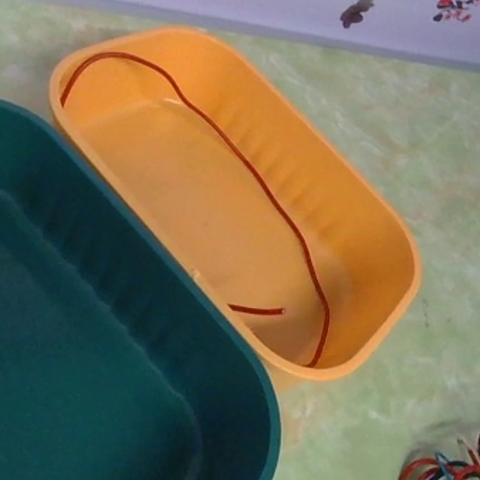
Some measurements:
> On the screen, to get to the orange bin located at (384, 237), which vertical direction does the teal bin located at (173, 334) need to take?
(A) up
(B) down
(A)
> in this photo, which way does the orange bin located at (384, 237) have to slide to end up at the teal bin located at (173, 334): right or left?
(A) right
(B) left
(B)
